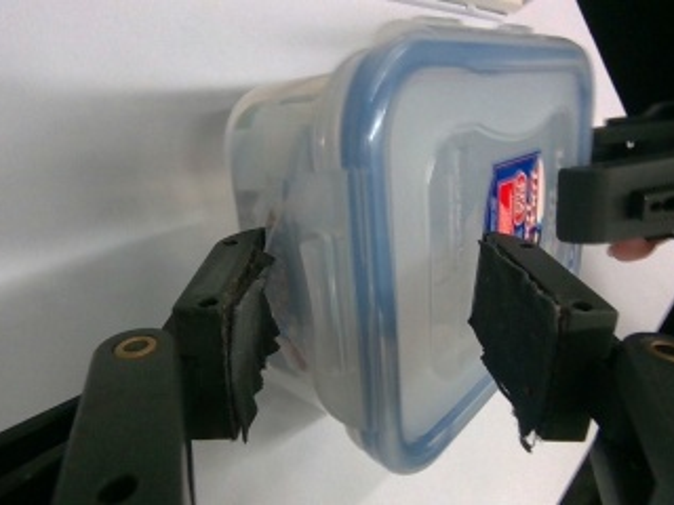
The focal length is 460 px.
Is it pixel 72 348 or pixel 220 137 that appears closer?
pixel 72 348

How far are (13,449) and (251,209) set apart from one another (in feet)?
0.212

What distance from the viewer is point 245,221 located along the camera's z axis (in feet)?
0.386

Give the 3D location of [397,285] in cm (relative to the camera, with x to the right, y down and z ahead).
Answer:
(1.1, 0.6, 8.7)

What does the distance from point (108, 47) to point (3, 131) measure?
0.040 m

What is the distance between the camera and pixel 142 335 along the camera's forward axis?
7.2 centimetres

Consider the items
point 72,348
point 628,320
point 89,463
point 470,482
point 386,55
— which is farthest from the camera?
point 628,320

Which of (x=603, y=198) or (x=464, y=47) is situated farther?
(x=603, y=198)

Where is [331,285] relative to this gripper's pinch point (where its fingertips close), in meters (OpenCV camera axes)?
(-0.009, -0.001, -0.027)

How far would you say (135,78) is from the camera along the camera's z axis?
0.435 ft

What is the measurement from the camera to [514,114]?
0.381 feet

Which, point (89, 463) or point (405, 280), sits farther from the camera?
point (405, 280)

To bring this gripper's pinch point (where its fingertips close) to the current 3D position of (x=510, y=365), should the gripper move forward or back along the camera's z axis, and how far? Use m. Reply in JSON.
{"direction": "back", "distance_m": 0.024}

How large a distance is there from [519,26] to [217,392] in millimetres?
354

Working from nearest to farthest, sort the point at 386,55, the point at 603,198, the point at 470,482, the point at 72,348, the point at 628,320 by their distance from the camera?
the point at 386,55
the point at 72,348
the point at 603,198
the point at 470,482
the point at 628,320

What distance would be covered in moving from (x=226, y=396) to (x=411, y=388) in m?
0.042

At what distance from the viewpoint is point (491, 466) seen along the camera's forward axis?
0.599 ft

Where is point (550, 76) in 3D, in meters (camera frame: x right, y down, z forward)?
(0.059, -0.049, 0.127)

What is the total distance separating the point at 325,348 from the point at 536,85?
8.8cm

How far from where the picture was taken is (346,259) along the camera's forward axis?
83 mm

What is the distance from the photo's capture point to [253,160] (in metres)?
0.101

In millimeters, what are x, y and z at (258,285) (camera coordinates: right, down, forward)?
(-15, 6, 89)

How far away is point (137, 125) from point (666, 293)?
41.5cm

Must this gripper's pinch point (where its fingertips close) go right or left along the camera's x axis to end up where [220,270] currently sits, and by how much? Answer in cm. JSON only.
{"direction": "left", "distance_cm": 3.0}

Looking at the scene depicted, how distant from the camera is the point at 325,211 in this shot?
8.3 cm

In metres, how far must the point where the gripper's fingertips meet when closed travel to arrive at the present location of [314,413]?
0.051

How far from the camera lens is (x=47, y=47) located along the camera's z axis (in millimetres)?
119
